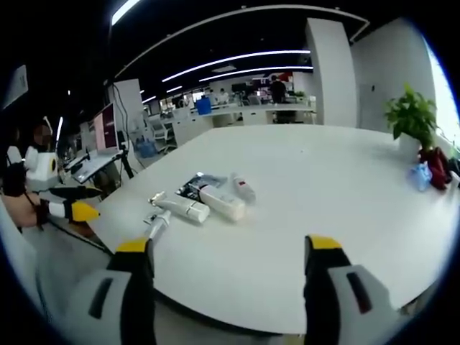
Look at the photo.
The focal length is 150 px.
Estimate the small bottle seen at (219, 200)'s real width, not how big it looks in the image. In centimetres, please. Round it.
4 cm
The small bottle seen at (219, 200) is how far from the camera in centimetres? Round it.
32 cm
